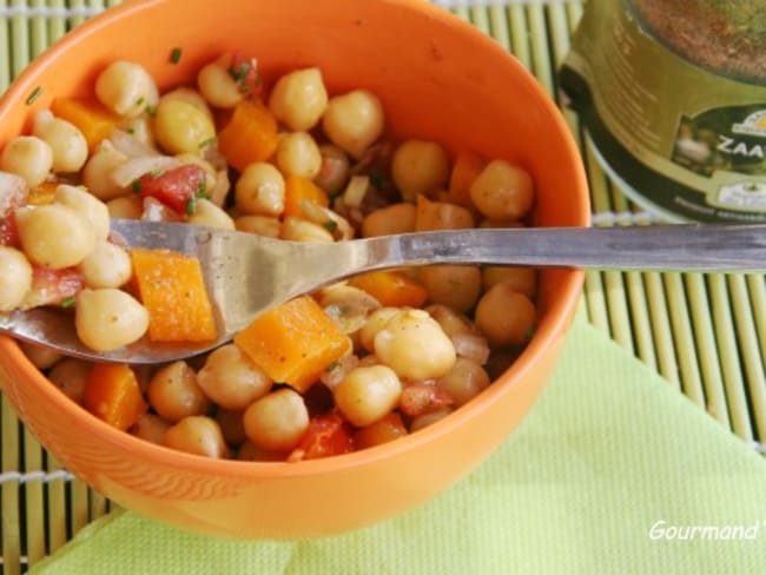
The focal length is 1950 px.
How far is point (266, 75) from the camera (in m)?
0.364
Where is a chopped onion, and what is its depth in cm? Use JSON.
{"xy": [142, 167], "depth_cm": 34.2}
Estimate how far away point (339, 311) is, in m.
0.333
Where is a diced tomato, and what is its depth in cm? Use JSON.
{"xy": [173, 186], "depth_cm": 33.7}
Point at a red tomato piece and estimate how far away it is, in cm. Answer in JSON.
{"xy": [324, 438], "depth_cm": 31.7}
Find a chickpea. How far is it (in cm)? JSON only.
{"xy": [415, 345], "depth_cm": 32.3}
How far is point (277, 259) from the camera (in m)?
0.328
